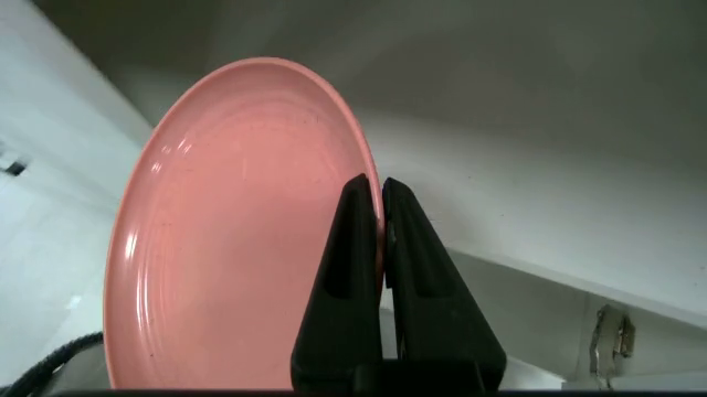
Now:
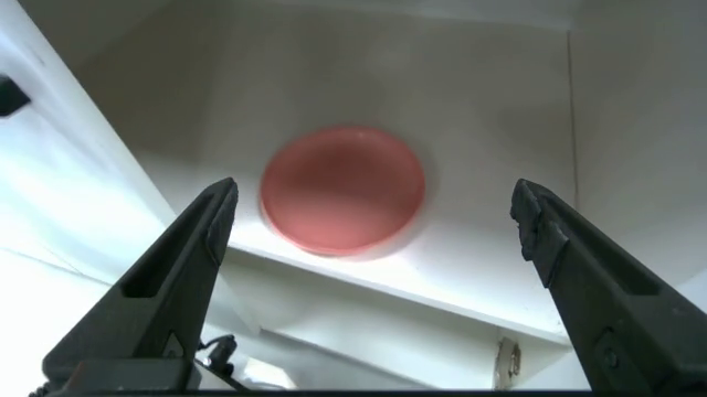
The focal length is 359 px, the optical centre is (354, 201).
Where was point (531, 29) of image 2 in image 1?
out of view
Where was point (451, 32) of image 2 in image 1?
out of view
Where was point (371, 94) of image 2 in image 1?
out of view
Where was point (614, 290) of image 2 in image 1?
on the gripper
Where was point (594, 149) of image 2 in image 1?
out of view
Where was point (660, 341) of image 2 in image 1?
on the gripper
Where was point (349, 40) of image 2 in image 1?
out of view
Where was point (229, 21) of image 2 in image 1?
out of view
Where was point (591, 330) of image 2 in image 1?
on the gripper
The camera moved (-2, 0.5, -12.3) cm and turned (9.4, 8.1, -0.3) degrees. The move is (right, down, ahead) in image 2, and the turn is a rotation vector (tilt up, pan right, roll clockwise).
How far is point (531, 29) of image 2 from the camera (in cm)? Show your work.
In image 1: out of view, so can't triangulate
Depth by eye ~ 47.0 cm
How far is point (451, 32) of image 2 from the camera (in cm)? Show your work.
In image 1: out of view, so can't triangulate
Depth by eye ~ 48.1 cm
